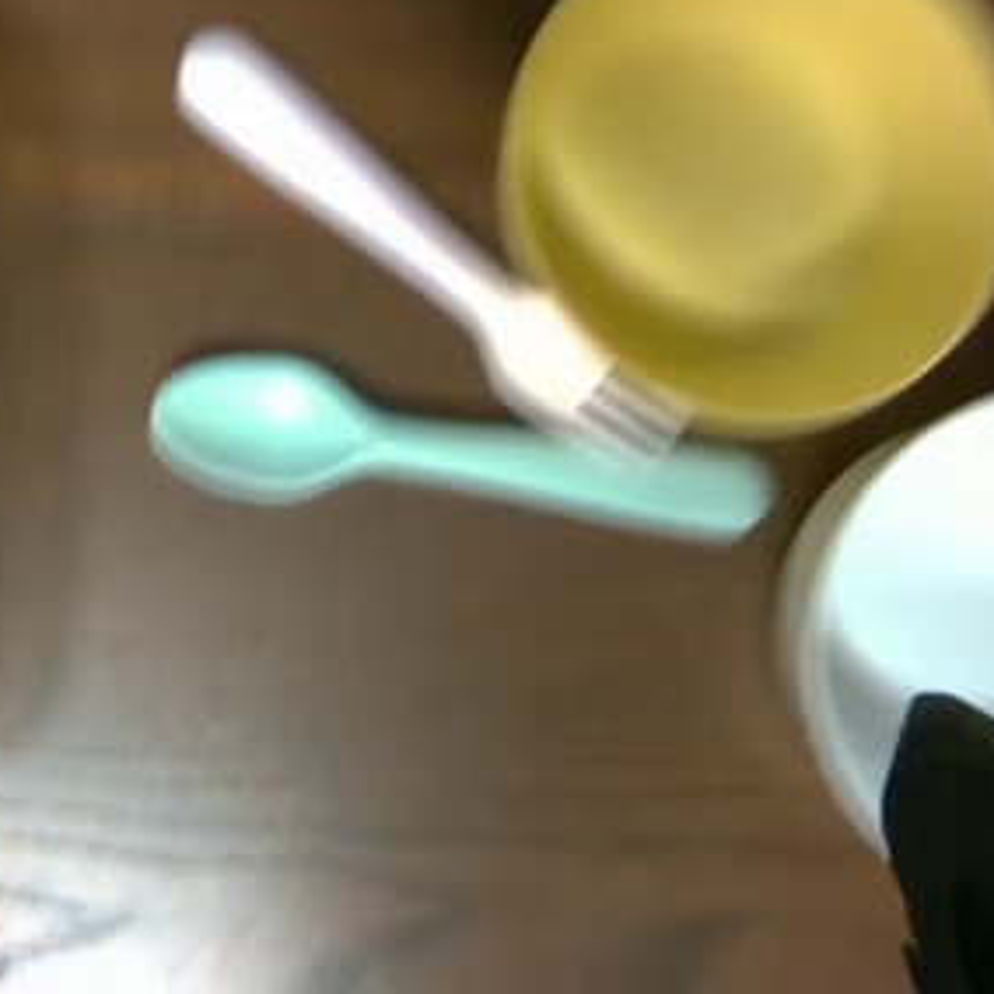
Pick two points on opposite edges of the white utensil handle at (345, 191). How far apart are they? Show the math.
Physical span: about 10.7 cm
Edges: (186, 50), (492, 322)
Apparent span = sqrt((492 - 186)^2 + (322 - 50)^2) = 409 px
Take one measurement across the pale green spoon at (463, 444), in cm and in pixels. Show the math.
Physical span: about 15.8 cm
Edges: (151, 419), (765, 470)
Apparent span = sqrt((765 - 151)^2 + (470 - 419)^2) = 616 px
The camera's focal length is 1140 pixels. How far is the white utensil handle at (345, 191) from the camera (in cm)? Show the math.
Distance = focal length * physical span / apparent span = 1140 * 10.7 / 409 = 29.8 cm
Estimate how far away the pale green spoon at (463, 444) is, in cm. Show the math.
Distance = focal length * physical span / apparent span = 1140 * 15.8 / 616 = 29.2 cm
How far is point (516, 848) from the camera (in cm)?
29.6
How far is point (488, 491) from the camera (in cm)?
29.8
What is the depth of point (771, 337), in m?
0.293
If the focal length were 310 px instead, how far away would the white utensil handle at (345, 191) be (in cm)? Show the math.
Distance = focal length * physical span / apparent span = 310 * 10.7 / 409 = 8.1 cm
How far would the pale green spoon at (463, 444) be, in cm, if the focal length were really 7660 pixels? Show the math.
Distance = focal length * physical span / apparent span = 7660 * 15.8 / 616 = 196.5 cm
